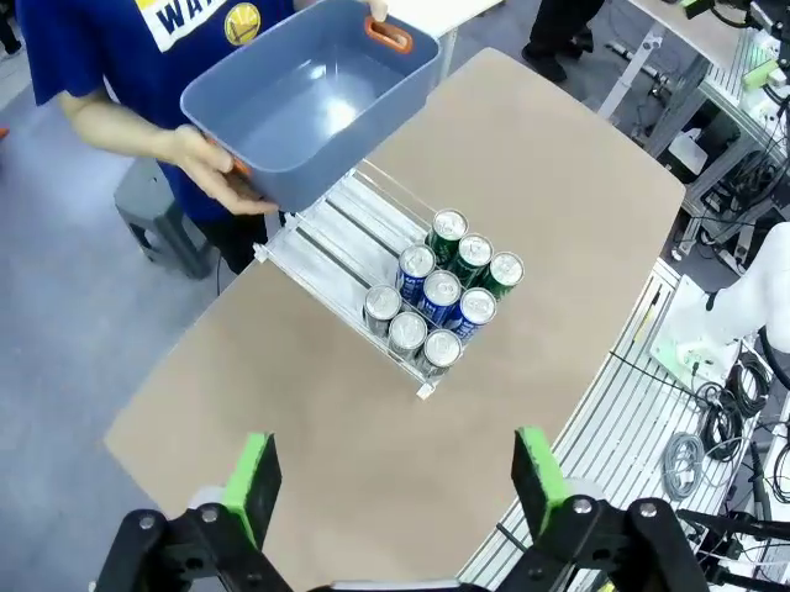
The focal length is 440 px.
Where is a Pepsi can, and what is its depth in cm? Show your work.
Location: (442, 286)
Endpoints: (423, 288), (452, 306)
Size in pixels = √((452 − 423)² + (306 − 288)²) = 34 px
Physical size ≈ 4.7 cm
Depth = focal length × physical size ÷ size in pixels = 440 × 4.7 ÷ 34 = 60.8 cm
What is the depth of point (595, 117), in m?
0.910
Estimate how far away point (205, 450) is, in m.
0.648
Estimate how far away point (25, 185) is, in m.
1.726
